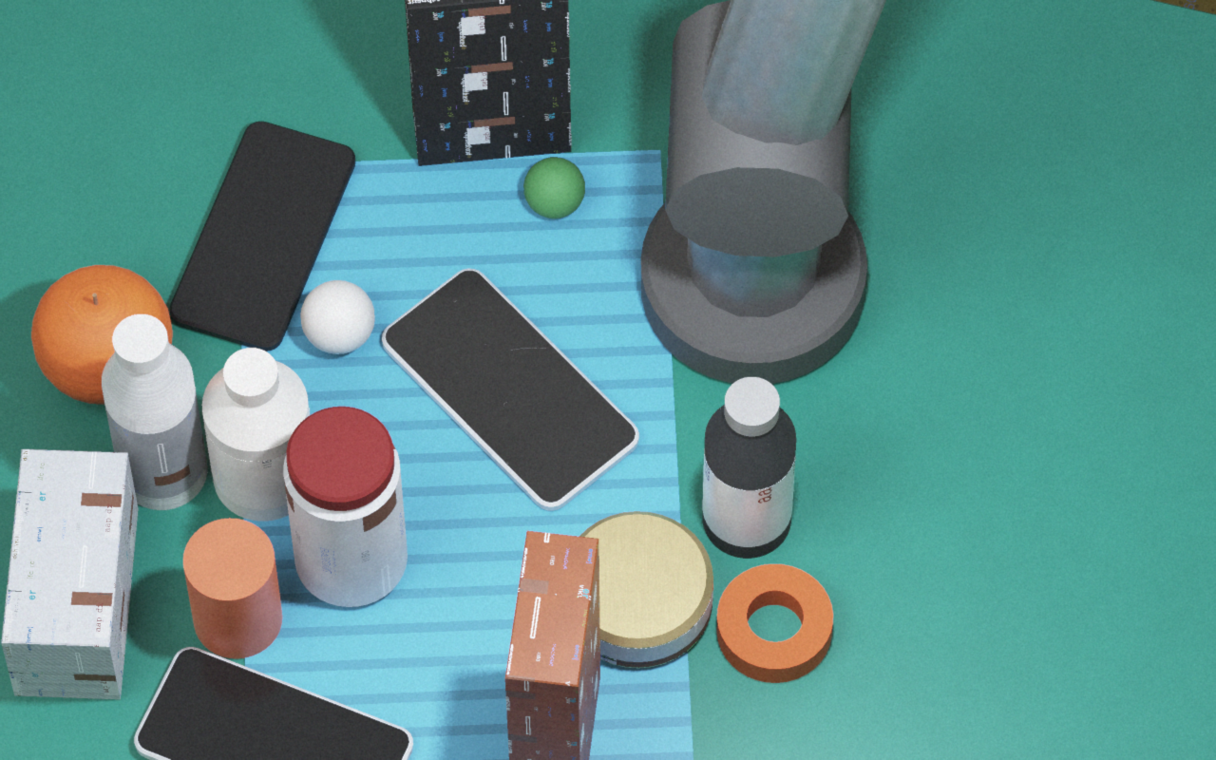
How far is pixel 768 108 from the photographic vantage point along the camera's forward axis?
9.185 feet

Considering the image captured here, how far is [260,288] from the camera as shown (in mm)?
3045

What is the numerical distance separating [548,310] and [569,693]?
36.2cm

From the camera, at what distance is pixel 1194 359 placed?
303.1 centimetres

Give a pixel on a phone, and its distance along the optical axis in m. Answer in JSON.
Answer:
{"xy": [262, 236], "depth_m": 3.061}

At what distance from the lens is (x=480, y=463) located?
118.12 inches

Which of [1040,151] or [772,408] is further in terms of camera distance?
[1040,151]

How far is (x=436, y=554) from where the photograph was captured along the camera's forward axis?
2.97 metres

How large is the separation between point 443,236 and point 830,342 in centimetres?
24.1

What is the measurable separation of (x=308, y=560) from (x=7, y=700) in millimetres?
188

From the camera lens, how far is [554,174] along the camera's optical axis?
3047 millimetres

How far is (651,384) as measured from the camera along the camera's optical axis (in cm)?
302.4

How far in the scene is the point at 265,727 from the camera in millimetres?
2915

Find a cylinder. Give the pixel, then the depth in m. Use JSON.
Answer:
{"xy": [233, 588], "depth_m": 2.879}

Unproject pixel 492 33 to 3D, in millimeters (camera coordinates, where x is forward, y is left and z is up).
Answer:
(2968, 65, 196)

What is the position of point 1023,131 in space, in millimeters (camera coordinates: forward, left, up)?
(3103, -247, 147)

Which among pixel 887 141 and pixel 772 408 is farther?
pixel 887 141

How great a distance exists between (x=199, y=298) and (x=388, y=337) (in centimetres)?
11.3
